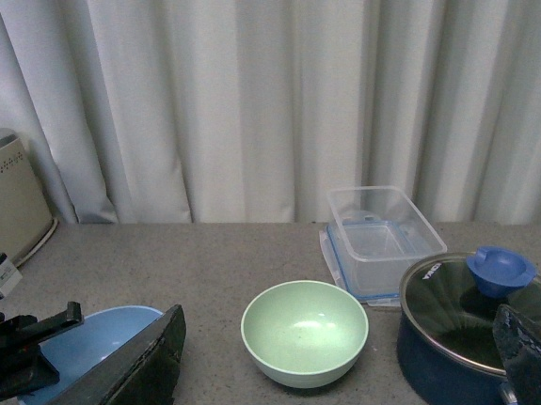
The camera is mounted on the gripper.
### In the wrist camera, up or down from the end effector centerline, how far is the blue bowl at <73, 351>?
In end-effector coordinates, the vertical delta from the gripper's pointing axis to the blue bowl at <73, 351> is 0.226 meters down.

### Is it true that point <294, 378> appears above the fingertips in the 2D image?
No.

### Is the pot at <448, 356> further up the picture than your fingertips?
No.

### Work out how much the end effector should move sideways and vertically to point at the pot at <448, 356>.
The alignment correction needed for the pot at <448, 356> in the gripper's own frame is 0.116 meters to the right and 0.182 meters down.

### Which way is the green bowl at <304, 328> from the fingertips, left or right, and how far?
Compared with the fingertips, the green bowl at <304, 328> sits off to the side by 0.005 meters to the left.

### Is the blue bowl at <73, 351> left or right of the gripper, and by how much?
The left/right gap between the gripper fingers and the blue bowl at <73, 351> measures 0.240 meters to the left.

